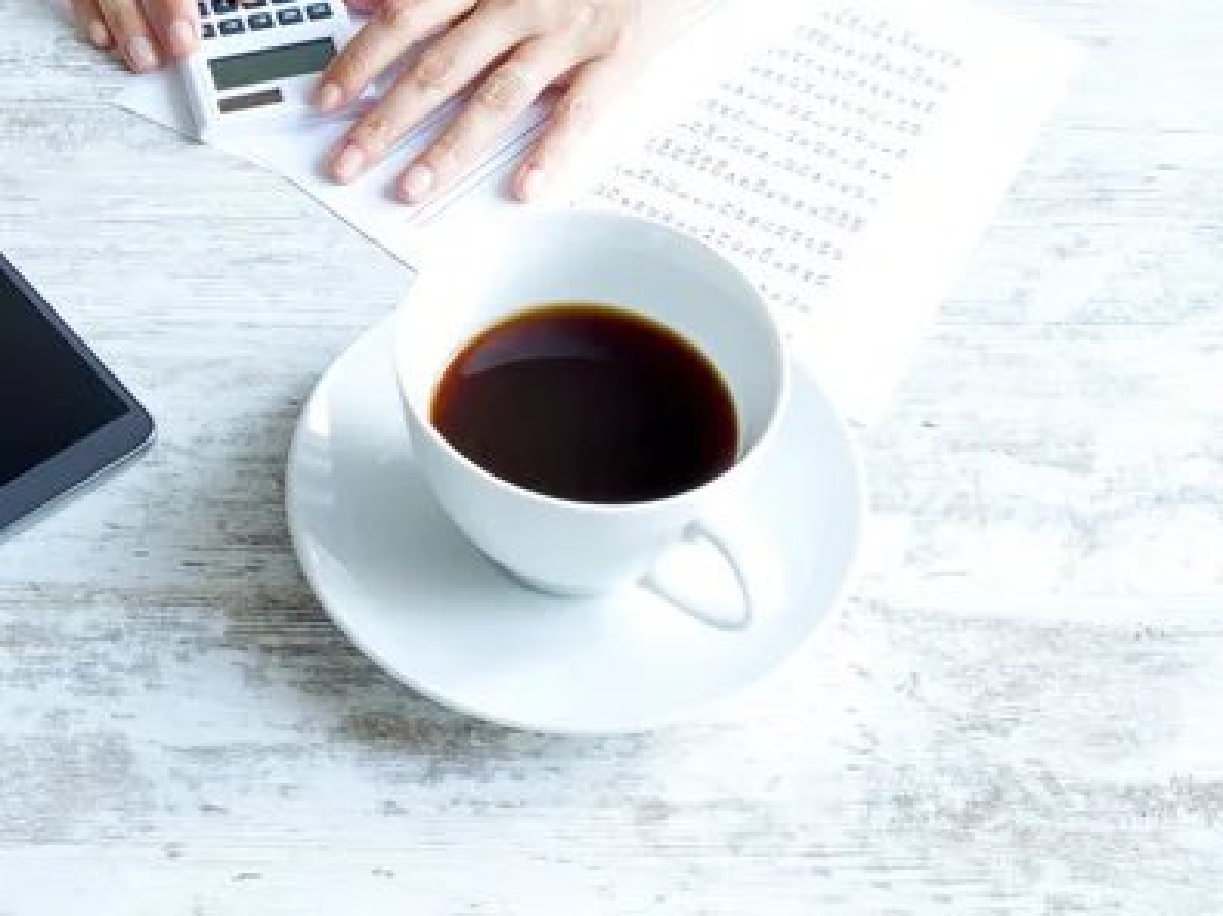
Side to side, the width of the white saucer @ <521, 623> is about 158 mm.
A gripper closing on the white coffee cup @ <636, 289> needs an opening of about 108 mm.
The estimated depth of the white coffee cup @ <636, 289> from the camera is 786 mm.
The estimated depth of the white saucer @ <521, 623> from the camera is 771 mm.
